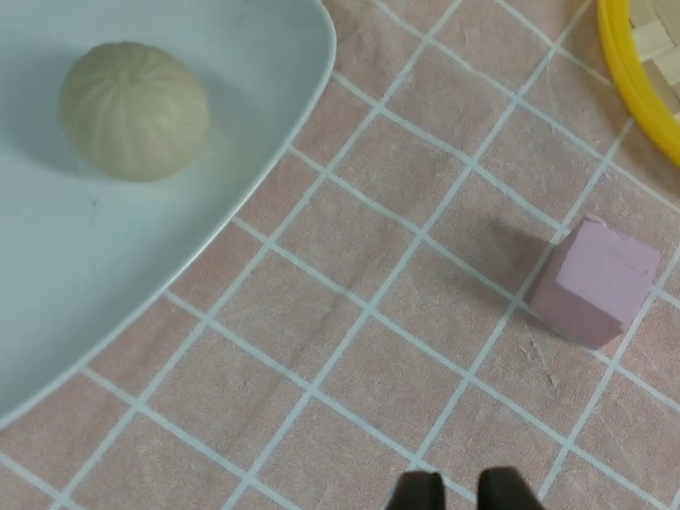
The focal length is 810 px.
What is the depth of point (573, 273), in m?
0.305
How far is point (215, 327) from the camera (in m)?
0.309
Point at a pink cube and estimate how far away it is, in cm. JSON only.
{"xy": [588, 299], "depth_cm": 30.3}
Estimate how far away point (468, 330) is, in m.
0.327
